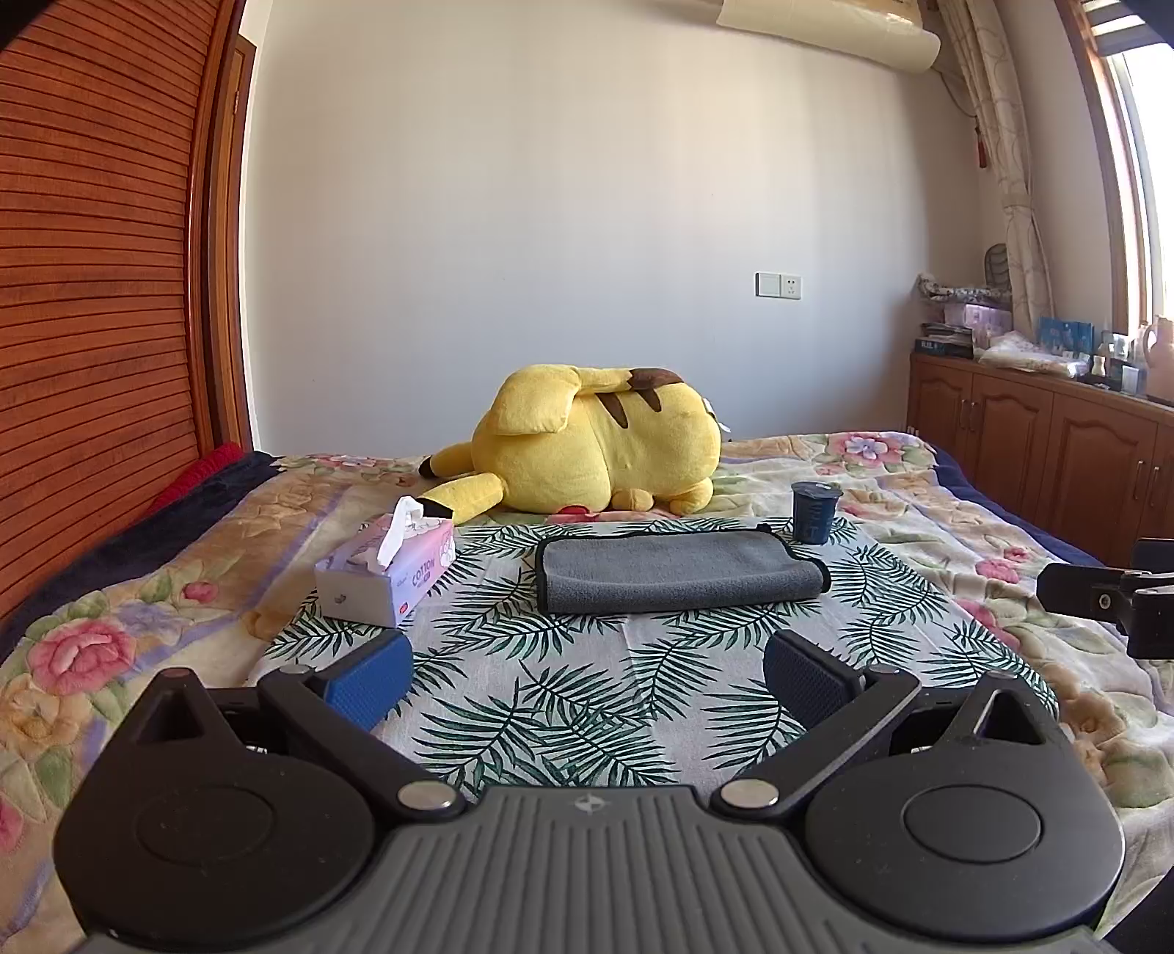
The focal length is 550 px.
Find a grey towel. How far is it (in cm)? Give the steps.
Location: (678, 571)
Opposite edges: (535, 578), (822, 563)
Span in the image = sqrt((822 - 535)^2 + (578 - 563)^2) = 287 px
Physical span: about 28.7 cm
Distance = focal length * physical span / span in the image = 550 * 28.7 / 287 = 55.0 cm
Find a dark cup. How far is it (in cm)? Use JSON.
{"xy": [815, 511], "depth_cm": 63.1}
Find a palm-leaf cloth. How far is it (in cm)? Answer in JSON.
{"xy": [587, 696], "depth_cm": 37.9}
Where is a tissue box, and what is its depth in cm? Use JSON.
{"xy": [386, 569], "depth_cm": 44.8}
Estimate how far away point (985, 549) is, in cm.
65.7
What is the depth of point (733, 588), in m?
0.502
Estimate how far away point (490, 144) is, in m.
1.487
